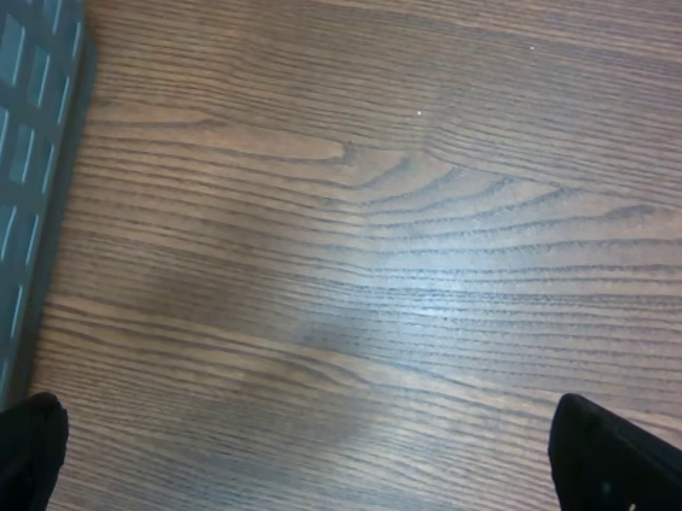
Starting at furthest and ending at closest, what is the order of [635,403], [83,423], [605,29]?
[605,29], [635,403], [83,423]

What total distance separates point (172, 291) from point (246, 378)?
67 millimetres

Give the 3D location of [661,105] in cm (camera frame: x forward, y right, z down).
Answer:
(29.9, 19.6, -9.2)

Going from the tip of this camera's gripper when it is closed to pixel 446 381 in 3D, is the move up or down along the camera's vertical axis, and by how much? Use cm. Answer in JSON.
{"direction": "down", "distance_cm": 3.9}

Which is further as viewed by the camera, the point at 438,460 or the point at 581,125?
the point at 581,125

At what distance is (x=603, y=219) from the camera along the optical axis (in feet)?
0.947

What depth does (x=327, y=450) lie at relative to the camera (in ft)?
0.861

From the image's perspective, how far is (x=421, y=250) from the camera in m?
0.278

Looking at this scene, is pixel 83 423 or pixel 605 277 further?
pixel 605 277

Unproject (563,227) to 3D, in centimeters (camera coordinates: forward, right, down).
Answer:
(28.6, 13.2, -1.6)

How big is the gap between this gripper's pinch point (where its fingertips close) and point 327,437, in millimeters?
183

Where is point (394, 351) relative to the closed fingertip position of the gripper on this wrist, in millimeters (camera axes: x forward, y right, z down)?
(176, 39, 22)

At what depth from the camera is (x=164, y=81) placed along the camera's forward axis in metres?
0.278

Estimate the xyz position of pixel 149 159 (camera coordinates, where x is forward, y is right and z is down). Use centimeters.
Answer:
(27.2, -11.7, -5.8)

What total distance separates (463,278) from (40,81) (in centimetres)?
24.5

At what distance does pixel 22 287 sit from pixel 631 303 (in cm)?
33.7

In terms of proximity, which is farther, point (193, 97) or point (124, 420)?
point (193, 97)

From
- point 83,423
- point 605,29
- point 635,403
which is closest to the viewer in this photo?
point 83,423

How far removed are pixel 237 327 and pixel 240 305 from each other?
0.012 metres

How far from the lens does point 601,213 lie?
0.948 ft

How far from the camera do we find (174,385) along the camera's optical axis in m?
0.259

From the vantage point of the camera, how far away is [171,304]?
0.264 metres

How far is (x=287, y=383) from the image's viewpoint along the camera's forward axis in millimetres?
264

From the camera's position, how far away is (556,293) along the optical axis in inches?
11.09

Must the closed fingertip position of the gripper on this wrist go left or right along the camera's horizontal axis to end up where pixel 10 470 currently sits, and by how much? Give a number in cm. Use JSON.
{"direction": "left", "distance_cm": 4.7}

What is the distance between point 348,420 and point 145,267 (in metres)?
0.149

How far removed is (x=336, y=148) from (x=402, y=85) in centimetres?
5.8
